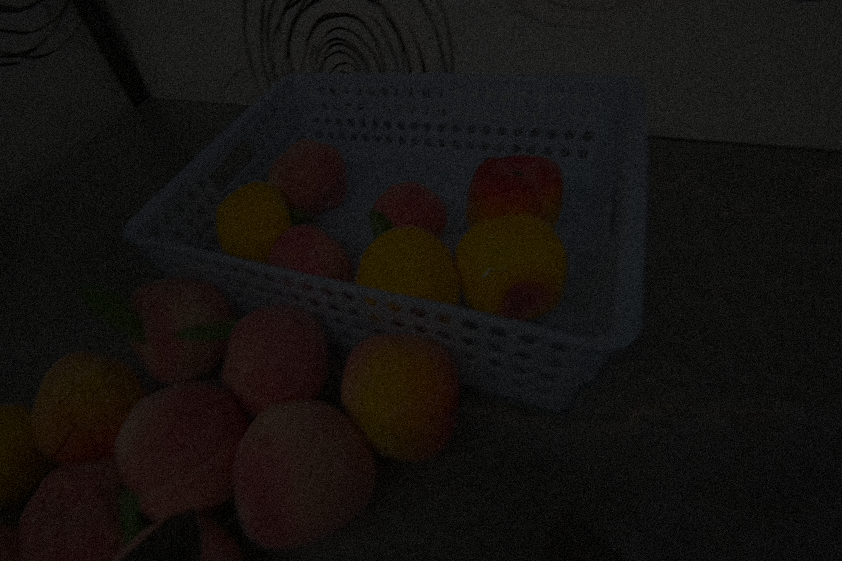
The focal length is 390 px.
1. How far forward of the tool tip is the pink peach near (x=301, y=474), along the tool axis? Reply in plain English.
Roughly 6.7 cm ahead of the tips.
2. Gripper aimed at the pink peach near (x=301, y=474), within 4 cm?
No.
